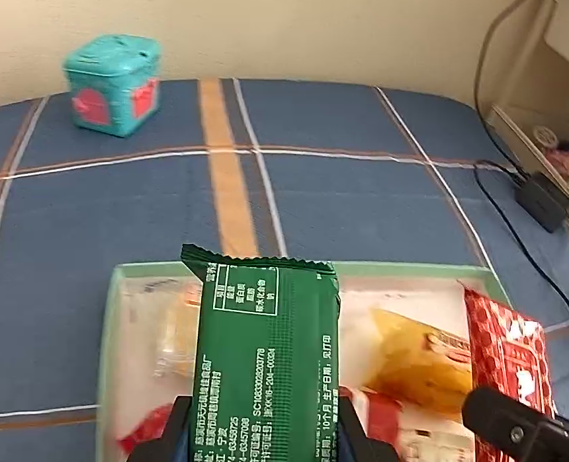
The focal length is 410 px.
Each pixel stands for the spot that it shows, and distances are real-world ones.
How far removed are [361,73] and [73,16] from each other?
0.392m

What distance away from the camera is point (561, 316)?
0.335m

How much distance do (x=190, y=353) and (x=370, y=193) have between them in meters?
0.244

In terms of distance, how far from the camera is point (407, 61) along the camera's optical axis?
555 millimetres

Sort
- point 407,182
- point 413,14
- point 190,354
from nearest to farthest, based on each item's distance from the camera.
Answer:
point 190,354, point 407,182, point 413,14

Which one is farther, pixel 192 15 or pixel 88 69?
pixel 192 15

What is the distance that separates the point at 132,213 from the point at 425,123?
0.386 m

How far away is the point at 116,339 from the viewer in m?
0.223

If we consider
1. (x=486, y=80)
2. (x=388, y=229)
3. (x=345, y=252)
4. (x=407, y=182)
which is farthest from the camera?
(x=486, y=80)

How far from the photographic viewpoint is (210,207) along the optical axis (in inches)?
12.93

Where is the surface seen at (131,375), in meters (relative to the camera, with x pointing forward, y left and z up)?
(0.224, 0.093, -0.086)

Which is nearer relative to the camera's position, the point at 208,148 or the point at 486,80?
the point at 208,148

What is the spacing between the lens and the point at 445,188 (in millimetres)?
418

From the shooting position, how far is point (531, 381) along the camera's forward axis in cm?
14.6

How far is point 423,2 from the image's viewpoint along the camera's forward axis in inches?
19.44

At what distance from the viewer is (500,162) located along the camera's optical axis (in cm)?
49.4

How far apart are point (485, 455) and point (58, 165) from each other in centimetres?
39.0

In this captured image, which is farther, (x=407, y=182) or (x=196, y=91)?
(x=196, y=91)

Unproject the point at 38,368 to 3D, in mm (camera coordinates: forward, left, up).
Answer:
(216, 159, -83)

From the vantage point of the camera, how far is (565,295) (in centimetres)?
35.7

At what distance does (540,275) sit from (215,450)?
1.307 feet

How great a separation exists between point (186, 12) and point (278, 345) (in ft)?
1.532

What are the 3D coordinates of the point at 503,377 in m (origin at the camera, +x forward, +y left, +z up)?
(0.143, -0.092, -0.056)
